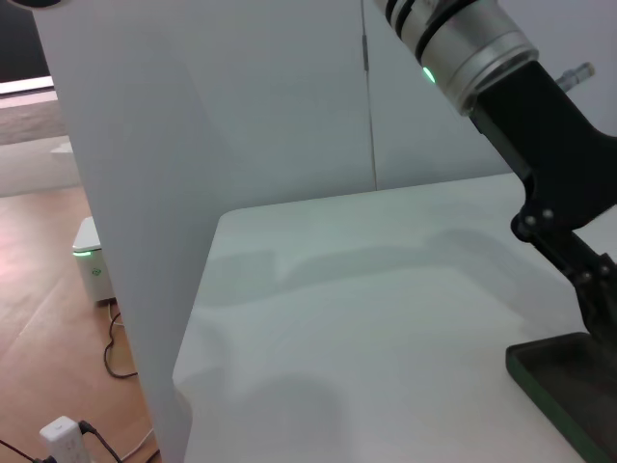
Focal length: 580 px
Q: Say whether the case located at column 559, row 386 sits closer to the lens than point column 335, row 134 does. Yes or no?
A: yes
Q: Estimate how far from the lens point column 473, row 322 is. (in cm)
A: 48.4 cm
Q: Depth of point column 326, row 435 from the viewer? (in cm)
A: 38.0 cm
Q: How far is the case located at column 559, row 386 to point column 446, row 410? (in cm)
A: 7.3 cm
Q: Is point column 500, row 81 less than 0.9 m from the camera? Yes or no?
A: yes
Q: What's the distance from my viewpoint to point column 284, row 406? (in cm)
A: 40.9 cm
